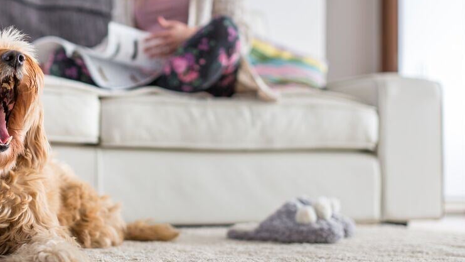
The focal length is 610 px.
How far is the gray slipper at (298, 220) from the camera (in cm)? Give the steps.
Edge pixels: (227, 230), (354, 229)
True size across the view: about 37.2 cm
Apparent size = sqrt((354 - 227)^2 + (230 - 229)^2) = 127 px
Distance = focal length * true size / apparent size = 610 * 37.2 / 127 = 178.7 cm
